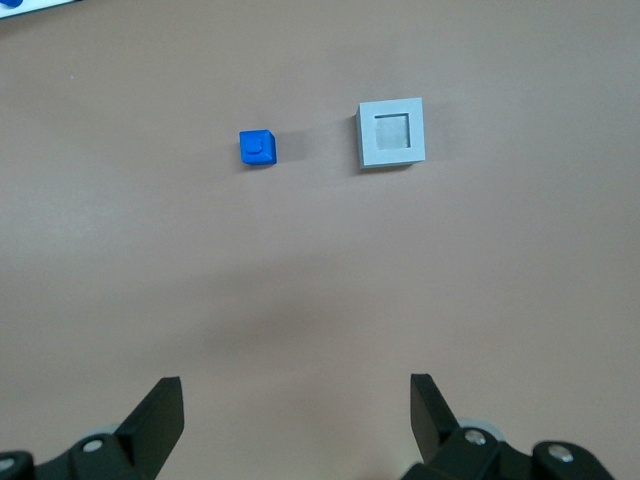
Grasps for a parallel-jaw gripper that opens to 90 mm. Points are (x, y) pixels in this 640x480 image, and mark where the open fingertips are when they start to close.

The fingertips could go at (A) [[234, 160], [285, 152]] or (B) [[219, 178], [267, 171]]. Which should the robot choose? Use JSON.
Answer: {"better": "A", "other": "slips"}

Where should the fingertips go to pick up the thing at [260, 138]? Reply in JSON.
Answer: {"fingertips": [[237, 149], [280, 149]]}

